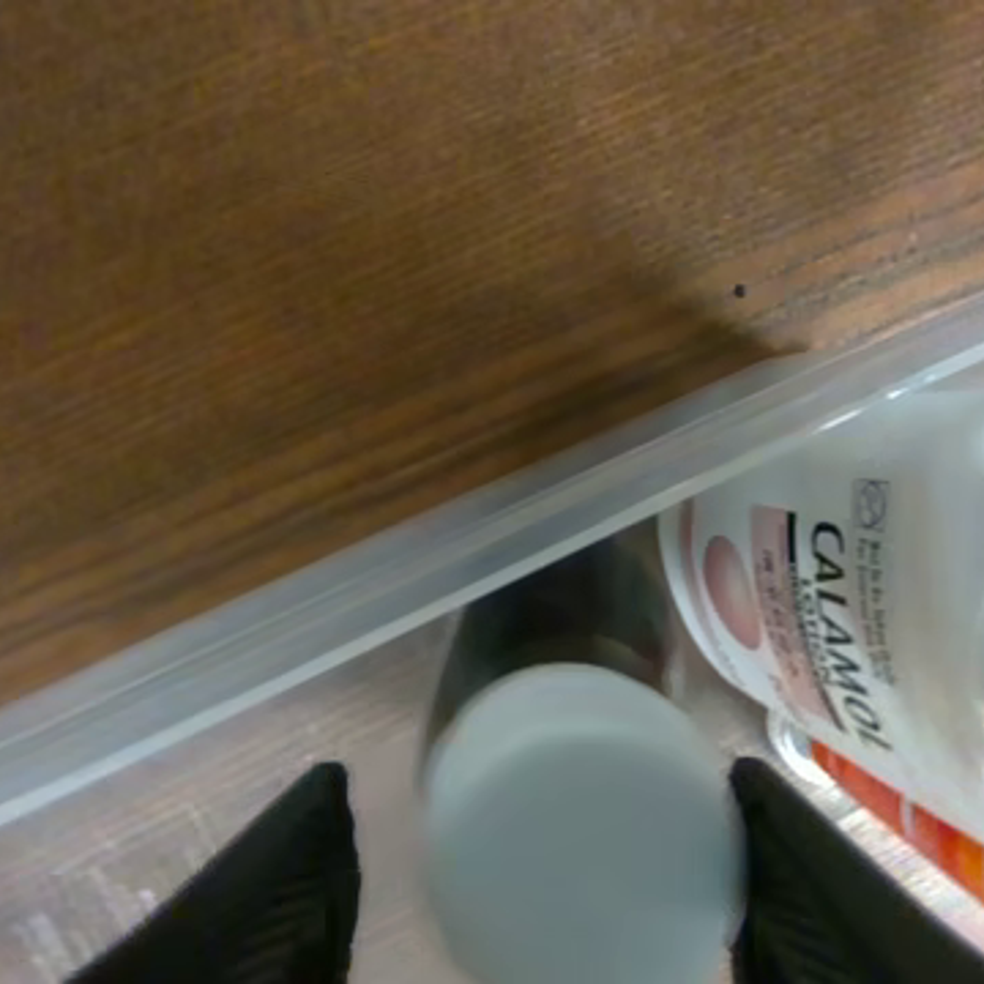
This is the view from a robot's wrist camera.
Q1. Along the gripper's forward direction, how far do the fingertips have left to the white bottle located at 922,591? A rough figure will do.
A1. 20 millimeters

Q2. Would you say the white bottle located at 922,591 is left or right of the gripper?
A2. right

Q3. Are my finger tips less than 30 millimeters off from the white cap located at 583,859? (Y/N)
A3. Y

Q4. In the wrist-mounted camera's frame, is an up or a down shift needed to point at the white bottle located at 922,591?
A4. up

